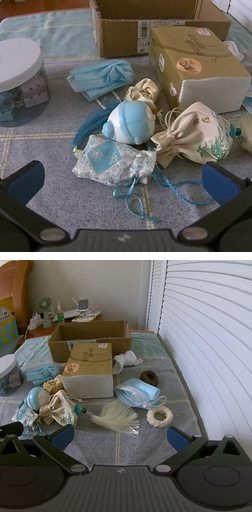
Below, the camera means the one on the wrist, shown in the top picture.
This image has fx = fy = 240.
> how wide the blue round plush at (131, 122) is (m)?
My estimate is 0.05 m.
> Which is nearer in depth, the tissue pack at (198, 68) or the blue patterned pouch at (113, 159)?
The blue patterned pouch is in front.
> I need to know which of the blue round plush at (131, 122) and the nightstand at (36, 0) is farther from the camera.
The nightstand, it's more distant.
